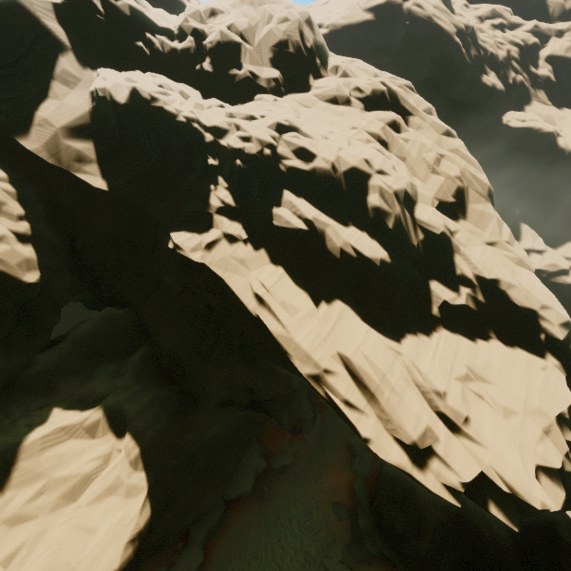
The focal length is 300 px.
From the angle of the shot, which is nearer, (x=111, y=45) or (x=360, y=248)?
(x=360, y=248)

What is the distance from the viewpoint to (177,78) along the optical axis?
18909mm

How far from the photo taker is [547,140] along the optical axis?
159 feet

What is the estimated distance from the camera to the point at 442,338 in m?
13.0

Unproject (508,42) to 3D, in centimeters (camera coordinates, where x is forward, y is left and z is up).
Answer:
(5850, -4442, 4850)

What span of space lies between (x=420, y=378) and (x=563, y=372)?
718 cm

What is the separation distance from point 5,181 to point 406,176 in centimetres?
1867

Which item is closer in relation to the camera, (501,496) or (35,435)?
(501,496)

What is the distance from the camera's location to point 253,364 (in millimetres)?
16007

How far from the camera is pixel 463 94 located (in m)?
52.0

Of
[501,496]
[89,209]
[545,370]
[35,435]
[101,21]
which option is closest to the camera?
[501,496]

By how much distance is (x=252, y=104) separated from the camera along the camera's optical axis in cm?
1747

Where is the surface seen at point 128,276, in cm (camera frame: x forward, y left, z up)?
(1693, 895, 52)

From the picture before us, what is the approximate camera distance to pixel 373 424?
1045 cm

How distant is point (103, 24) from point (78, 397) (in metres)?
20.5

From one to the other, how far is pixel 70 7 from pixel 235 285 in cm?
1836

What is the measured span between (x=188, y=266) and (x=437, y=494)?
13.4 metres

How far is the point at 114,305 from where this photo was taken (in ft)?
59.5

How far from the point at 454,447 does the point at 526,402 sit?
4178 millimetres

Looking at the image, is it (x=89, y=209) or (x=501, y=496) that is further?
(x=89, y=209)

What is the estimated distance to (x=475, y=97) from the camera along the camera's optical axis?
5204 cm

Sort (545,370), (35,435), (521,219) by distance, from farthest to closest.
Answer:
(521,219)
(545,370)
(35,435)

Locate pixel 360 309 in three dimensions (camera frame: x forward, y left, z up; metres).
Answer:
(12.84, -3.28, -1.05)
